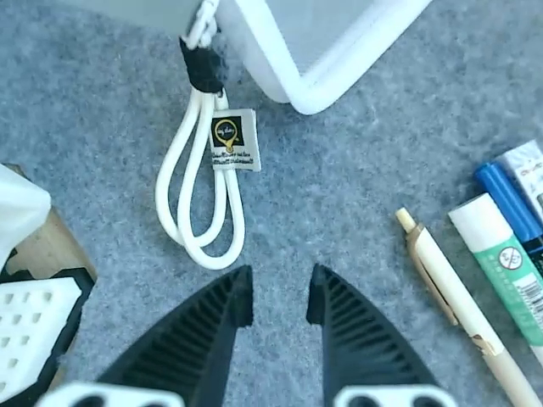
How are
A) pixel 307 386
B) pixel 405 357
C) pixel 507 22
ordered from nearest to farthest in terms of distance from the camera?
pixel 405 357 → pixel 307 386 → pixel 507 22

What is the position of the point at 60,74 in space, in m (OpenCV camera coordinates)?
(-0.117, -0.068, 0.202)

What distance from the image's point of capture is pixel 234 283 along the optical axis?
0.385 feet

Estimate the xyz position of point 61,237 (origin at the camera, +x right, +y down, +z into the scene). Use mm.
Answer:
(-112, 17, 195)

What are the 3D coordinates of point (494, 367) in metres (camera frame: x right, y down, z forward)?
(0.096, 0.074, 0.174)

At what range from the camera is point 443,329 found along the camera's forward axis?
7.19 inches

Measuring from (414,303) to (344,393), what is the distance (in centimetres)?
12.0

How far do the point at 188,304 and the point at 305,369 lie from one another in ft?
0.325

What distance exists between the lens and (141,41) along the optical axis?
0.204 metres

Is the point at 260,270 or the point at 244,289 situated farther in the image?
the point at 260,270

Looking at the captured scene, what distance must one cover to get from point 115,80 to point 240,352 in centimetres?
15.2

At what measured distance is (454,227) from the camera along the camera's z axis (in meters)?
0.188

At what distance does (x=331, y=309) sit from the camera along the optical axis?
10.3cm

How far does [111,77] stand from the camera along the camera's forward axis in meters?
0.202

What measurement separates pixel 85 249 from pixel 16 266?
0.038 metres

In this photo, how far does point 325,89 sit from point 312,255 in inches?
3.11

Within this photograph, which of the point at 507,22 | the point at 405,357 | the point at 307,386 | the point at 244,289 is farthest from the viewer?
the point at 507,22

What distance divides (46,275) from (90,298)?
0.090 ft

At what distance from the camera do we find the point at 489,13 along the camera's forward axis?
7.97 inches

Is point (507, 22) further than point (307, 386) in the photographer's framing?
Yes

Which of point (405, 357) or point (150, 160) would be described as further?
point (150, 160)

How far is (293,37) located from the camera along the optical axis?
20.0 centimetres

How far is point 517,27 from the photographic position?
7.92 inches
